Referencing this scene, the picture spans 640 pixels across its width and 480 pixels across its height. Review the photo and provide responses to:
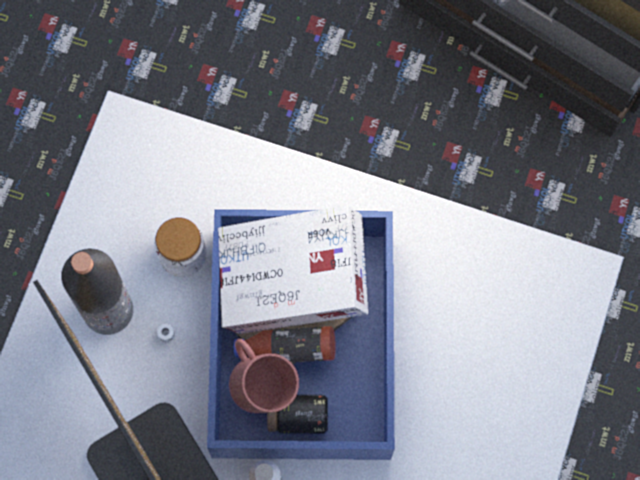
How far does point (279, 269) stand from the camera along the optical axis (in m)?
2.465

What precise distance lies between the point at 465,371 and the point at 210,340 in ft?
1.456

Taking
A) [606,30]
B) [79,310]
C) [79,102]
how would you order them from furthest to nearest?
1. [79,102]
2. [606,30]
3. [79,310]

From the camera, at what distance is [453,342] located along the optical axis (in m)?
2.597

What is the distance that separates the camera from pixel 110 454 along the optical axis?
8.304ft

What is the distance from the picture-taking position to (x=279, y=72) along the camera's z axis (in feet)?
12.170

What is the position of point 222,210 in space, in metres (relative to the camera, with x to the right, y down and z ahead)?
(-0.163, -0.049, 2.537)

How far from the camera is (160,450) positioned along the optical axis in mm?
2533

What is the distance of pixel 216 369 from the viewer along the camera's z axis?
2.463 m

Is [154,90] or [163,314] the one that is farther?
[154,90]

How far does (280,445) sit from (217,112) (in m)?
1.418

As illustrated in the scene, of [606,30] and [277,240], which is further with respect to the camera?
[606,30]

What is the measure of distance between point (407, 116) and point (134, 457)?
1624mm

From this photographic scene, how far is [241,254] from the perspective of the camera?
8.196 ft

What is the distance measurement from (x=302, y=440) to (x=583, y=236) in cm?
128.3

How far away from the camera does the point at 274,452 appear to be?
8.099ft

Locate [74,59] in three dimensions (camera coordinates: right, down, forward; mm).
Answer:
(-601, -442, 3717)

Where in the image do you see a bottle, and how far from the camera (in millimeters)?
[97, 291], 2364 millimeters
